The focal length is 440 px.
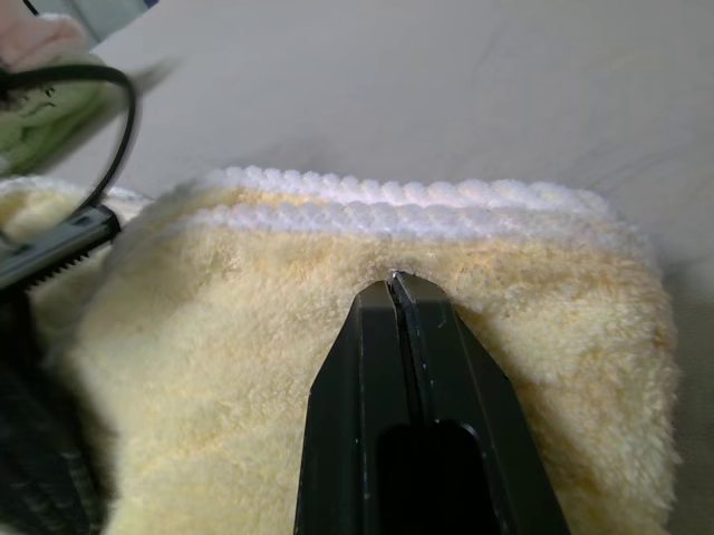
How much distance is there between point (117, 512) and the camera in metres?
0.098

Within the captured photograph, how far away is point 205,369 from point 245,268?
0.087 ft

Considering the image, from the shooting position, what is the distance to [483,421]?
0.060 m

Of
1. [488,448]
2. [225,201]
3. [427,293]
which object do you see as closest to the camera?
[488,448]

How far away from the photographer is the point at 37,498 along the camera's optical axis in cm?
10.1

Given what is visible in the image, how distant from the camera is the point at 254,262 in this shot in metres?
0.112

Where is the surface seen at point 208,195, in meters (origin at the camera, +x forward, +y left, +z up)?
(0.130, 0.042, 0.021)

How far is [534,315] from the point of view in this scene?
0.268 ft

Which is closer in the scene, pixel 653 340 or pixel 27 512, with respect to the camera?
pixel 653 340

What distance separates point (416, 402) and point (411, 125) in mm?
129

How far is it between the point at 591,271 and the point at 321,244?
5.8cm

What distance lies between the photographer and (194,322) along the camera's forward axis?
4.34 inches

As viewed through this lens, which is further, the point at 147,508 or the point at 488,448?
the point at 147,508

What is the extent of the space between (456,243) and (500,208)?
1.4 cm

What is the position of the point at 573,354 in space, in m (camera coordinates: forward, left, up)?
(0.075, -0.038, -0.015)

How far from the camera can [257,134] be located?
217 millimetres

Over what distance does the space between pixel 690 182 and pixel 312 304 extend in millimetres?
90

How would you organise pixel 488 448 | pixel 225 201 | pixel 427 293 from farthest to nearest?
pixel 225 201 → pixel 427 293 → pixel 488 448

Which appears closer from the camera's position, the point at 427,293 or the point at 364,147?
the point at 427,293

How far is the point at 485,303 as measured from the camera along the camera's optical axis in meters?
0.086

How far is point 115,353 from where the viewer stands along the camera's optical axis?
0.115 m

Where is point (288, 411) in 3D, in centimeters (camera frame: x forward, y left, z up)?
(9.2, 1.3, -3.1)

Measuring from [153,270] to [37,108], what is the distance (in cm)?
32.0
